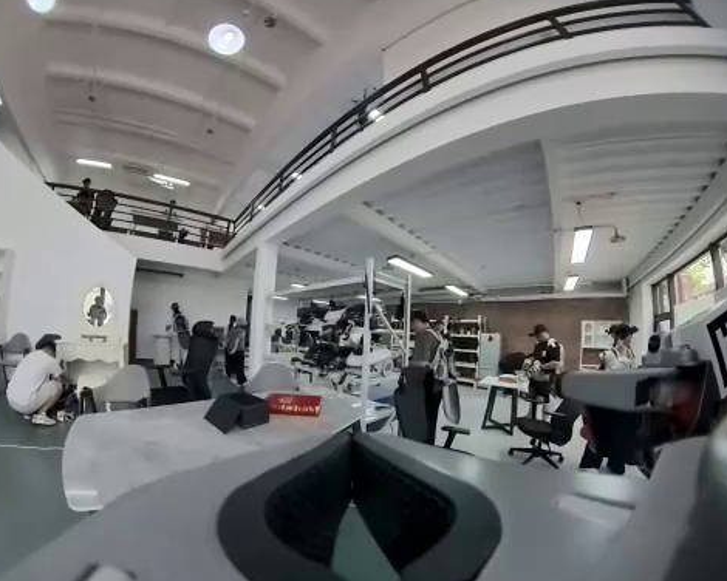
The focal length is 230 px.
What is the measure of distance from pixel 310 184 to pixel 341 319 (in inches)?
60.52

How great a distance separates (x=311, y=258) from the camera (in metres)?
4.543

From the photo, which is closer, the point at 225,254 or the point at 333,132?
the point at 333,132

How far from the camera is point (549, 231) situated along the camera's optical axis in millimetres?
2850

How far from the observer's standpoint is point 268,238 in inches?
129.06

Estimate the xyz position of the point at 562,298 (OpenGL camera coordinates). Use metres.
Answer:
(4.788, -0.083, -4.742)

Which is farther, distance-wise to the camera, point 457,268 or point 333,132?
point 457,268

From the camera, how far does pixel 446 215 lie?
2.950 meters

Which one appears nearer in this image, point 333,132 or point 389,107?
point 389,107

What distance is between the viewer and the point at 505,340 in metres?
5.445

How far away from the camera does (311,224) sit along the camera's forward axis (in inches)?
111.14

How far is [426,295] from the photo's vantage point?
230.33 inches

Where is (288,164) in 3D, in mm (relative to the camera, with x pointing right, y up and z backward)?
(-1198, 2099, -3554)

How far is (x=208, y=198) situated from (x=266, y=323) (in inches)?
276.49

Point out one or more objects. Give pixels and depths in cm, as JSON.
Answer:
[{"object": "red lid", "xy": [293, 407], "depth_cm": 96.3}, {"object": "box", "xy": [235, 413], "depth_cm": 74.0}]

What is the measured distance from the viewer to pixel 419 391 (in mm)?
1851

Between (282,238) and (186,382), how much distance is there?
7.475 ft

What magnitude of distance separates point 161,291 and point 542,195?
23.515ft
